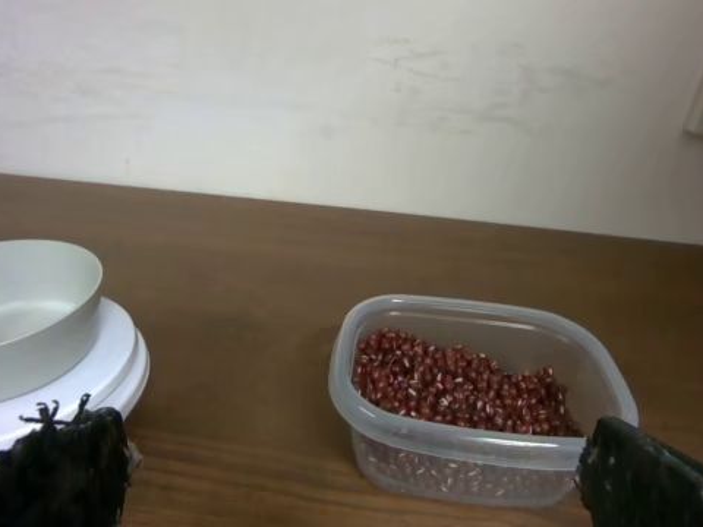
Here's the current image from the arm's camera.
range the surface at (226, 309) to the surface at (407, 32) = 35.7 cm
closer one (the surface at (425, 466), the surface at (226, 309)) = the surface at (425, 466)
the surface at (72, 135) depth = 62.0 cm
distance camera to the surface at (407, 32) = 52.2 cm
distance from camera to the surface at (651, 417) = 33.6 cm
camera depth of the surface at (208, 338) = 38.4 cm
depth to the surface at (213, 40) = 54.7 cm
